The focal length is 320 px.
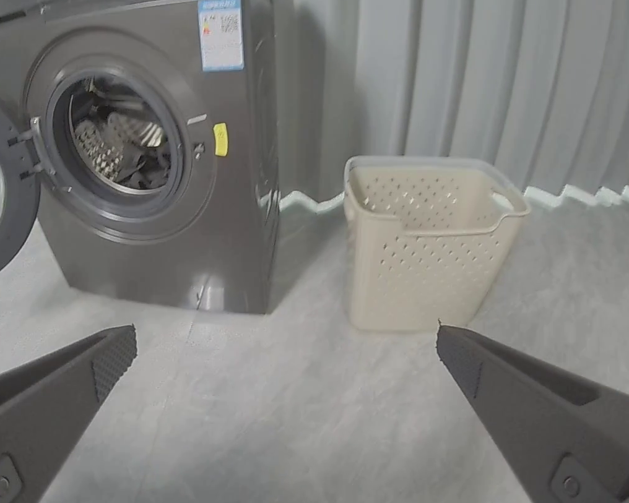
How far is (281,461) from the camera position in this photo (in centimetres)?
57.4

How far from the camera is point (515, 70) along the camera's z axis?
2.994ft

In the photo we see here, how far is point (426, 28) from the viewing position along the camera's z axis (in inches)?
32.77

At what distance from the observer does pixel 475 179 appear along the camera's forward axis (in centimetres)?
77.6

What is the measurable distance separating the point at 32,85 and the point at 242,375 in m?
0.757

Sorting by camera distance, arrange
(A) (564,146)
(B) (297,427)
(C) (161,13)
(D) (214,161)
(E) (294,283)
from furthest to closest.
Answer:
1. (A) (564,146)
2. (E) (294,283)
3. (B) (297,427)
4. (D) (214,161)
5. (C) (161,13)

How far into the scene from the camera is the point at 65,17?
0.346 metres

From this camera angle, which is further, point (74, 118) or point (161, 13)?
point (74, 118)

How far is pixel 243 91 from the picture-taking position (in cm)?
45.5

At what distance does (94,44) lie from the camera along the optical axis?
39.2 centimetres

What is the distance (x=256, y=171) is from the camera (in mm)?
557

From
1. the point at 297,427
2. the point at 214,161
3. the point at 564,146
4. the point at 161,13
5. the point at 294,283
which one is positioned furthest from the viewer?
the point at 564,146

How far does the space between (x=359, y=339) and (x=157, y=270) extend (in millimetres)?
508

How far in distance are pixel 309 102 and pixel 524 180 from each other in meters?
0.925

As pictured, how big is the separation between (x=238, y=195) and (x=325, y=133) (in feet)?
1.840

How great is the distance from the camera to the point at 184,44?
15.72 inches

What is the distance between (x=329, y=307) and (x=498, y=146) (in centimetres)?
86.9

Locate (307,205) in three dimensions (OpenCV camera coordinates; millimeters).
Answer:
(-23, -173, 1206)

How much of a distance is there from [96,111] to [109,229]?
15.60 inches

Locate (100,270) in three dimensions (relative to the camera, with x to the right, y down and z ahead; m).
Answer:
(-0.547, 0.073, 0.741)

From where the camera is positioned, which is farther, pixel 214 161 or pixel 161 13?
pixel 214 161

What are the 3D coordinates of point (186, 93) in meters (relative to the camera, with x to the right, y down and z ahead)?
(-0.211, -0.254, 0.457)

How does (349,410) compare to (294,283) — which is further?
(294,283)
